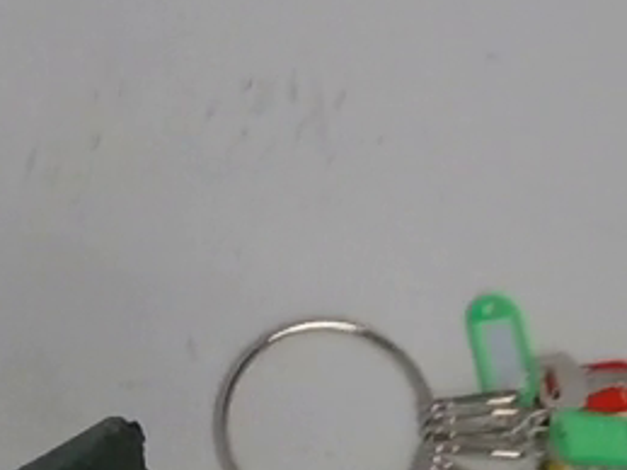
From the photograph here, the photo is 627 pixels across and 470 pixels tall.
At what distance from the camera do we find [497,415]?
0.361 meters

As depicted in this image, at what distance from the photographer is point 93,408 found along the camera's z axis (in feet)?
1.111

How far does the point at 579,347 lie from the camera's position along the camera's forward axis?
15.22 inches

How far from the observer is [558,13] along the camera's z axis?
47.1 centimetres

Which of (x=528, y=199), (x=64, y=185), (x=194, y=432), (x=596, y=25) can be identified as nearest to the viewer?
(x=194, y=432)

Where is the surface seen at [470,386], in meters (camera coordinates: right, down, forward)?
(0.063, 0.060, 0.370)

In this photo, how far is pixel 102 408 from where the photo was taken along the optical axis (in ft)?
1.113

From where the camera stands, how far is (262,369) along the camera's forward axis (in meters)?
0.357

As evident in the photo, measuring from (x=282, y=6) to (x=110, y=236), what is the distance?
0.139 meters

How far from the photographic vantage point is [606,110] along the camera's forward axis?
17.65 inches

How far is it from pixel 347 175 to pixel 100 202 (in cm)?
10.1

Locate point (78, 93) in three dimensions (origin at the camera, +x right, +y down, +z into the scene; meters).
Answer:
(-0.094, -0.056, 0.398)

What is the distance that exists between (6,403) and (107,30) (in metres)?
0.166

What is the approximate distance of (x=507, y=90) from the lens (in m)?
0.442

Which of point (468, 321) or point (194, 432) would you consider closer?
point (194, 432)

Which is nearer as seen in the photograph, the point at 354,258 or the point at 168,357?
the point at 168,357

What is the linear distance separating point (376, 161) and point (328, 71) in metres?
0.048

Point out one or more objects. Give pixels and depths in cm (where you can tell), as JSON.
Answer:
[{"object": "keyring", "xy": [221, 427]}, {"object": "red-tagged key", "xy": [601, 386], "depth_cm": 37.7}]
